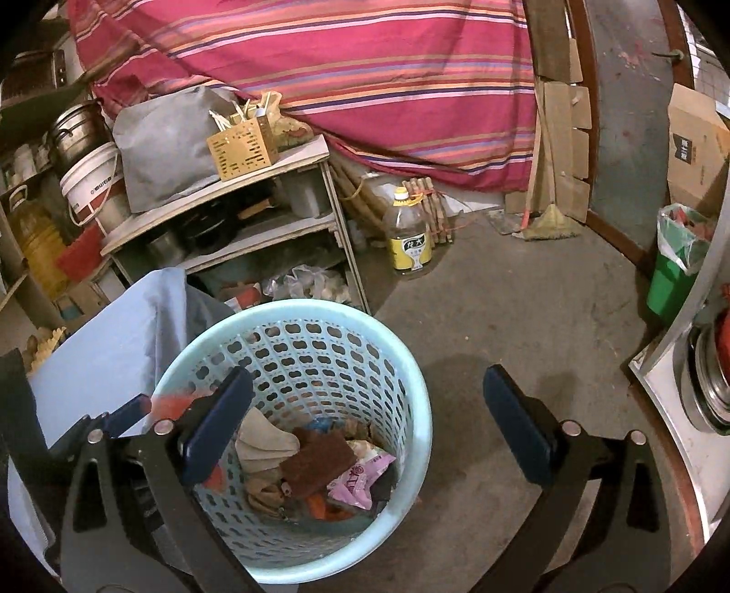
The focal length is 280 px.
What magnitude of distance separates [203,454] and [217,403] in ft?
0.06

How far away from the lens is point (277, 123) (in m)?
0.67

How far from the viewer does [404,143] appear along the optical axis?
94.6 centimetres

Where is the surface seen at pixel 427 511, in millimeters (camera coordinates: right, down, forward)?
(143, 501, 483)

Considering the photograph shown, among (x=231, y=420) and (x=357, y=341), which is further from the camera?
(x=357, y=341)

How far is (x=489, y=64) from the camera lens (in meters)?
0.77

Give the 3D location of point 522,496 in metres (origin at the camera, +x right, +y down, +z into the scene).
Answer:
(0.366, 0.476, 0.443)

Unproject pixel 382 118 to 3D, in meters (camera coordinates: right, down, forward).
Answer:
(0.062, -0.612, 0.869)

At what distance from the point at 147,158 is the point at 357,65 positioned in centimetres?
73.2

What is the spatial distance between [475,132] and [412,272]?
25.44 inches

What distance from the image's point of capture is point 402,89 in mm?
809

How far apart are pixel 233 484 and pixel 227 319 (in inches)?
7.70

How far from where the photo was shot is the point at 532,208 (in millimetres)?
1111

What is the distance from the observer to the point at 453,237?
1214 mm

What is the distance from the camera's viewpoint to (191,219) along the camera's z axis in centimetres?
76.0

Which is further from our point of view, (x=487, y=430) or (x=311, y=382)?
(x=487, y=430)

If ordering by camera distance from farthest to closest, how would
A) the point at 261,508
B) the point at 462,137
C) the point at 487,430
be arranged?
the point at 462,137 > the point at 487,430 > the point at 261,508

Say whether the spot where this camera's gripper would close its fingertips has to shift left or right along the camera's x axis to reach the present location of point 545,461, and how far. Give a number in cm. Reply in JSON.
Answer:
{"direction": "right", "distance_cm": 4.9}

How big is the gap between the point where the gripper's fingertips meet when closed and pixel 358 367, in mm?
161

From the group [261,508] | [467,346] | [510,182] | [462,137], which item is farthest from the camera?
[510,182]

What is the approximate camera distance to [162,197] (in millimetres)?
688

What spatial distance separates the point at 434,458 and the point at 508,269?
0.75m

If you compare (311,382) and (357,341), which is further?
(311,382)

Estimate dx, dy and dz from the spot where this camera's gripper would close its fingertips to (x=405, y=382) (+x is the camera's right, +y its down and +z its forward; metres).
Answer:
(0.029, 0.030, 0.068)

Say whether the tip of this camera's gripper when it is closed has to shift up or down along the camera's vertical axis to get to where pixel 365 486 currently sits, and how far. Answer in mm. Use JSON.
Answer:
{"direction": "down", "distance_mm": 159}

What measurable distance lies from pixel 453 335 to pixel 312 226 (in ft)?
1.74

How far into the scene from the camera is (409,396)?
184mm
